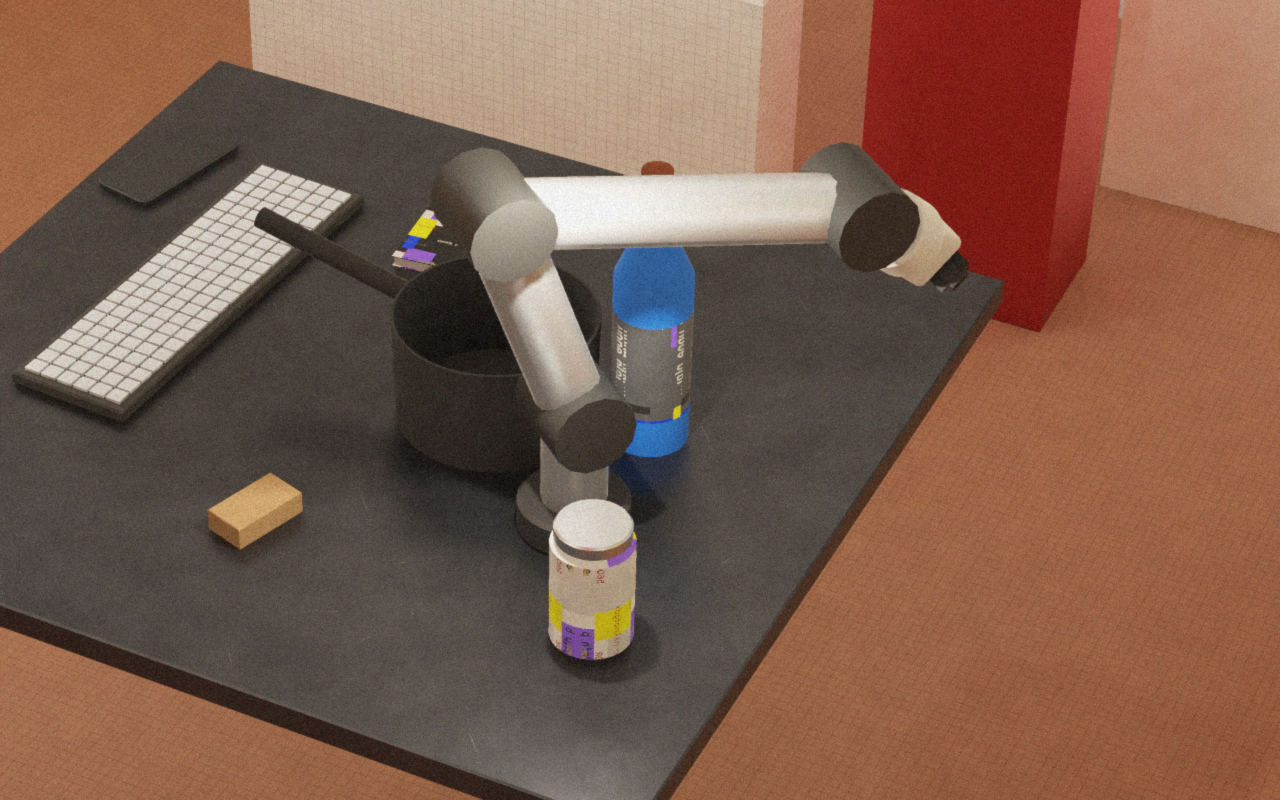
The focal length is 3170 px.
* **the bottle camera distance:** 2.94 meters
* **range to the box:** 2.90 meters
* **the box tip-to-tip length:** 0.08 meters
